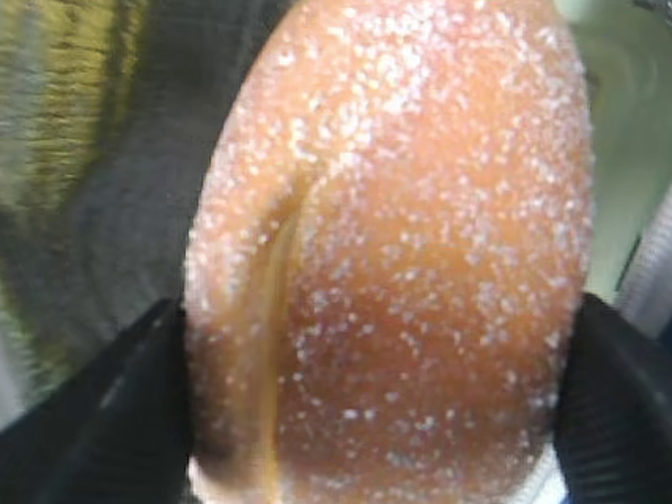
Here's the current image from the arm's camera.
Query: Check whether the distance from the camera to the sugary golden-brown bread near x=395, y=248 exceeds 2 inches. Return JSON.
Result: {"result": true}
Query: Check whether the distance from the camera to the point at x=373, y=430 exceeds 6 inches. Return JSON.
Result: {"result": false}
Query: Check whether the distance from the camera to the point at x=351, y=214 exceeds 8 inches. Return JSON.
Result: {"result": false}
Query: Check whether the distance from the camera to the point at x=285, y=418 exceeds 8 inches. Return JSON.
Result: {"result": false}
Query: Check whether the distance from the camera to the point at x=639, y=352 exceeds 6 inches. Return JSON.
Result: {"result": false}
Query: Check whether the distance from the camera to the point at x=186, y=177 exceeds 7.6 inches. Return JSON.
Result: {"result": true}
